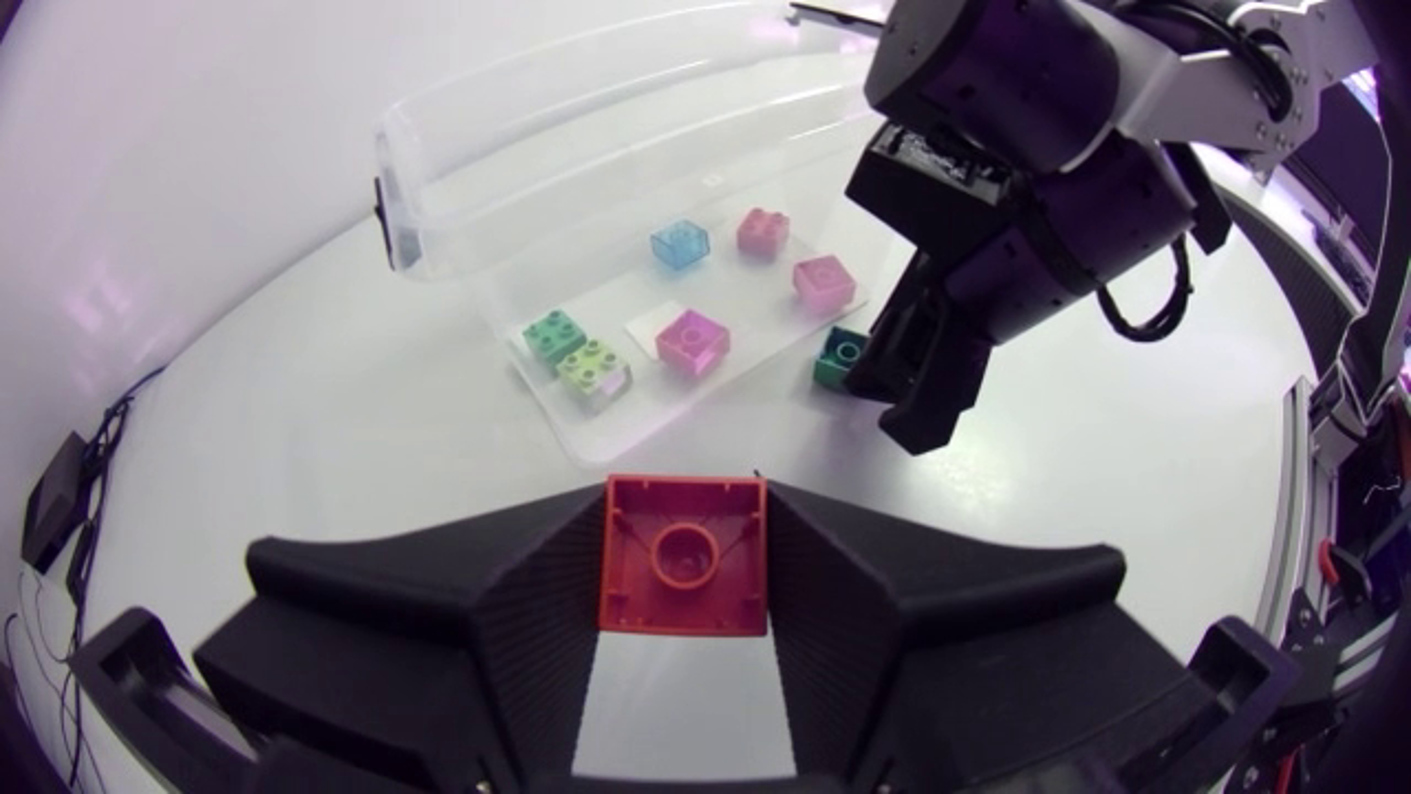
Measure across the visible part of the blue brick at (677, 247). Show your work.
Actual size ≈ 2.2 cm
Endpoints: (655, 259), (707, 233)
Apparent size = √((707 − 655)² + (259 − 233)²) = 58 px
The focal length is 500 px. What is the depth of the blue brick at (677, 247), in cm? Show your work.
Depth = focal length × actual size / apparent size = 500 × 2.2 / 58 = 19.0 cm
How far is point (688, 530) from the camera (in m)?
0.097
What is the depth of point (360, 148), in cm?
45.1
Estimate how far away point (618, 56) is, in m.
0.267
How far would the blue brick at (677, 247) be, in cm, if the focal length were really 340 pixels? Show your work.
Depth = focal length × actual size / apparent size = 340 × 2.2 / 58 = 12.9 cm
